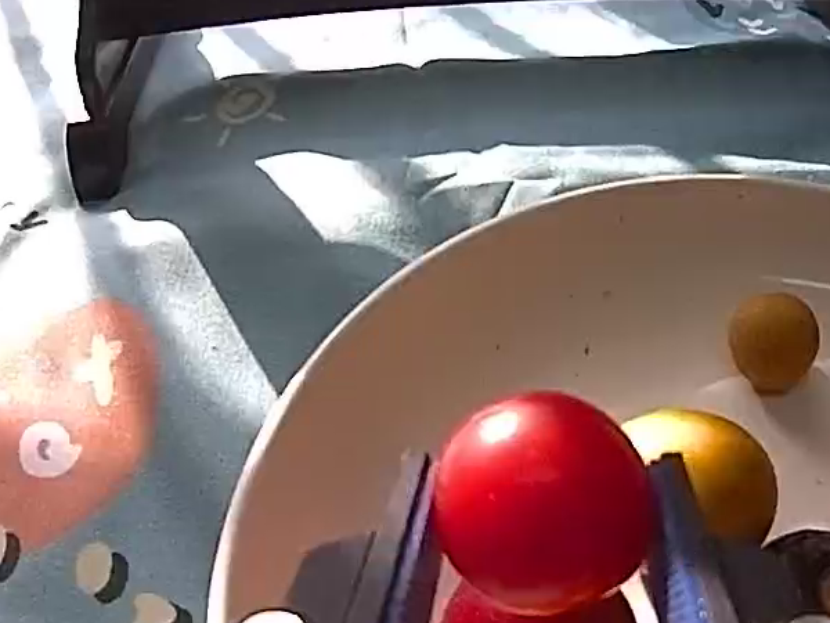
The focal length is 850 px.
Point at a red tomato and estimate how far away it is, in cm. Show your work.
Position in the image: (542, 507)
Edge pixels: (435, 527), (645, 478)
Apparent size = sqrt((645 - 435)^2 + (527 - 478)^2) = 216 px
Real size: about 2.8 cm
Depth = focal length * real size / apparent size = 850 * 2.8 / 216 = 11.0 cm
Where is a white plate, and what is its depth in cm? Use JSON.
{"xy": [605, 295], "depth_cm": 23.7}
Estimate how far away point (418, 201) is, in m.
0.27
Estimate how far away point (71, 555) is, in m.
0.18
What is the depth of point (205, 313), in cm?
23.7
